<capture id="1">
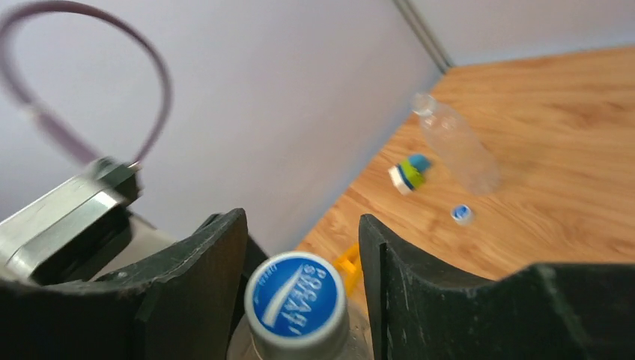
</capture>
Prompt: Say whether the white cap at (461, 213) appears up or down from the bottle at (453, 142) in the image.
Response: down

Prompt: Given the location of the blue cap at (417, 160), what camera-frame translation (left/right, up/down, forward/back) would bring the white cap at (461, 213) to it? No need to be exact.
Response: left 3 cm, up 9 cm and forward 15 cm

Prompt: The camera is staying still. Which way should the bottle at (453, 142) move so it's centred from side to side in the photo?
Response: left

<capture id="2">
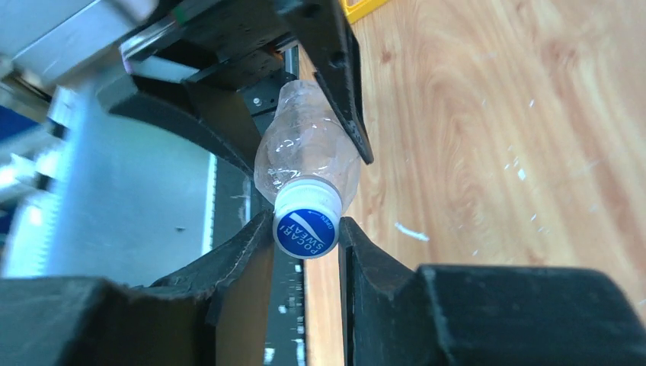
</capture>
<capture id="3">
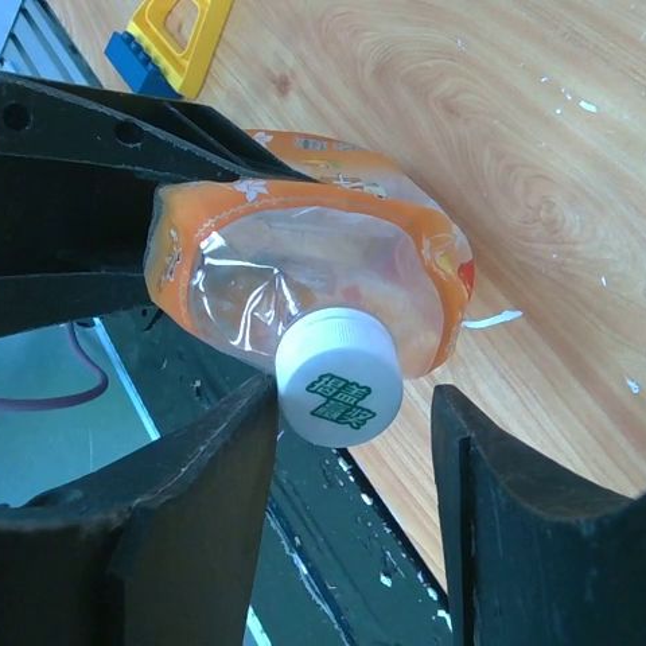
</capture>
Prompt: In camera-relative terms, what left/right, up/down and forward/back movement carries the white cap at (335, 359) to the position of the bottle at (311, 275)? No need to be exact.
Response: left 1 cm, up 2 cm and forward 3 cm

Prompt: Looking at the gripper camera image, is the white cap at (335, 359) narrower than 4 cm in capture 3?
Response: yep

